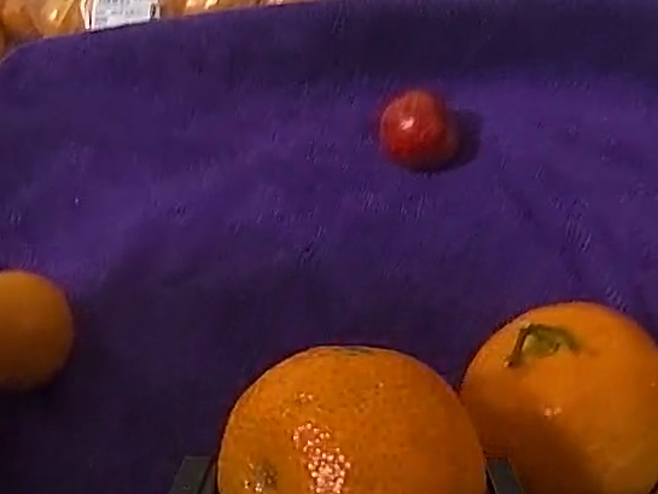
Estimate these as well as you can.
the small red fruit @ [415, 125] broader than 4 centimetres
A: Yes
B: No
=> B
